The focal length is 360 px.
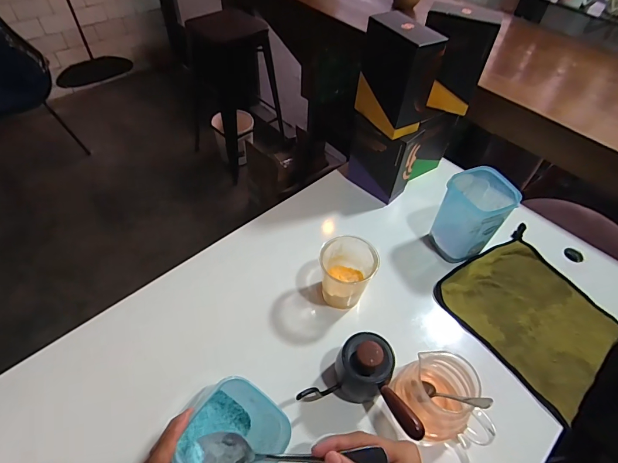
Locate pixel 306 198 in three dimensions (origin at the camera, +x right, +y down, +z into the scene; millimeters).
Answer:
(-4, -67, 744)

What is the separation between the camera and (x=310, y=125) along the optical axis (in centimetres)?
171.1

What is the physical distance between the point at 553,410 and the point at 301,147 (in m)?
1.476

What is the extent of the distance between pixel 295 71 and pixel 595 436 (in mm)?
2030

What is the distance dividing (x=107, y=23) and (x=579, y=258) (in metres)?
2.630

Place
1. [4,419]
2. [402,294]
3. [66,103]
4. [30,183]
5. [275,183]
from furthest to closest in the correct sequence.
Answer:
1. [66,103]
2. [30,183]
3. [275,183]
4. [402,294]
5. [4,419]

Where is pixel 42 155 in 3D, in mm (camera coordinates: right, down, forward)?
(-1377, -393, 1898)

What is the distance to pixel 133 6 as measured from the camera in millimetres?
2278

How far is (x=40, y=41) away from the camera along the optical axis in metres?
2.036

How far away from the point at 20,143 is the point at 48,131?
0.139 m

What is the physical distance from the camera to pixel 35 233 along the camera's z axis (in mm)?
1716

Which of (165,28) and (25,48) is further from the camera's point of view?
(165,28)

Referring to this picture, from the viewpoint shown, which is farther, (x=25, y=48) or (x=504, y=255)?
(x=25, y=48)

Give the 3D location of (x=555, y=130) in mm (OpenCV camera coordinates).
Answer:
(462, -189, 680)

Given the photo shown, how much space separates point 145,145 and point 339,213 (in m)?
1.653

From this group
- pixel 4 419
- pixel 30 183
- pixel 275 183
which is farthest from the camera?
pixel 30 183

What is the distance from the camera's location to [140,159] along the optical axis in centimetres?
198.4

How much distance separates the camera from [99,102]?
206.8 centimetres

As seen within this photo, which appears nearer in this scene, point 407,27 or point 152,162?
point 407,27

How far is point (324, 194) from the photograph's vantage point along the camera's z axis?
2.465 feet

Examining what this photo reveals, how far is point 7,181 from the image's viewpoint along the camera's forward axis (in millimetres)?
1813

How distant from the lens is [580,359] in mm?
544

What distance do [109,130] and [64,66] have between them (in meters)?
0.543
